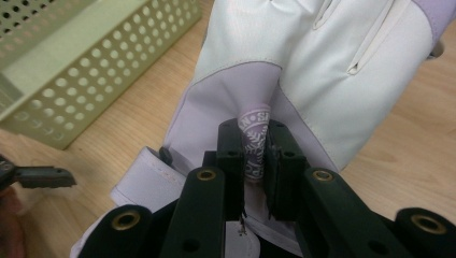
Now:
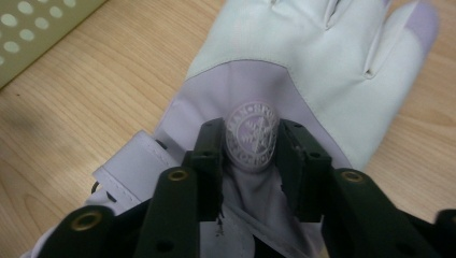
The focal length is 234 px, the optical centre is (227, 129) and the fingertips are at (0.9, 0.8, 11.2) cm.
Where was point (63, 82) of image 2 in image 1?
[113, 138]
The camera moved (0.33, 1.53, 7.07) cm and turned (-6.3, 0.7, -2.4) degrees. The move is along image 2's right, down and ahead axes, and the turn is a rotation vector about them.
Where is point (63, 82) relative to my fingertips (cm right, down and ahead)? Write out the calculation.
Match in image 1: (113, 138)
Lens distortion: small
Corrected for the turn = (113, 138) rotated by (6.3, -0.7, 2.4) degrees = (109, 107)
Shift in x = 109 − 63 = 46 px
Pixels from centre = 109 − 227 = -118 px
Depth = (focal length × move right − pixels from centre × move ahead) ÷ shift = (234 × 0.33 − (-118) × 7.07) ÷ 46 = (77.22 − (-834.26)) ÷ 46 = 911.48 ÷ 46 = 19.8 cm
Right of the camera = (x − centre x) × depth ÷ focal length = (63 − 227) × 19.8 ÷ 234 = -13.9 cm
Down from the camera = (y − centre y) × depth ÷ focal length = (82 − 129) × 19.8 ÷ 234 = -4.0 cm
From the fingertips = (right, down, depth) − fingertips = (-13.9, -4.0, 19.8) − (0.9, 0.8, 11.2) = (-14.8, -4.8, 8.6) cm
If I closed now, would that point be between the fingertips? no
